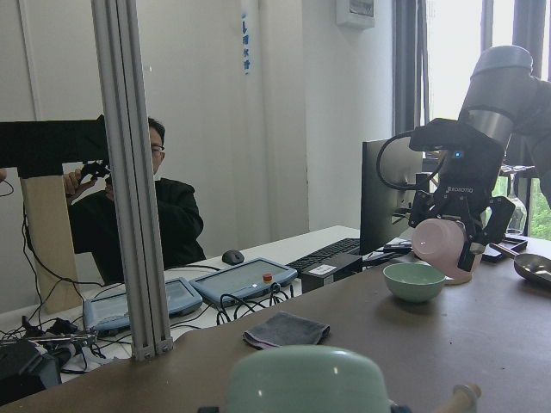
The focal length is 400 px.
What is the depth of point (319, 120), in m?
2.593
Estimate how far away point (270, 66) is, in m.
2.609
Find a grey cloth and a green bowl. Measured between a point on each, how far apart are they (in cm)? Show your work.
Grey cloth: at (286, 329), depth ≈ 77.4 cm
Green bowl: at (416, 283), depth ≈ 93.3 cm
Offset across the image ≈ 31.2 cm
Depth offset = 93.3 − 77.4 = 15.9 cm
Straight-line distance = √(offset across the image² + depth offset²) = √(31.2² + 15.9²) = 35.0 cm
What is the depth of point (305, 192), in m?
2.615
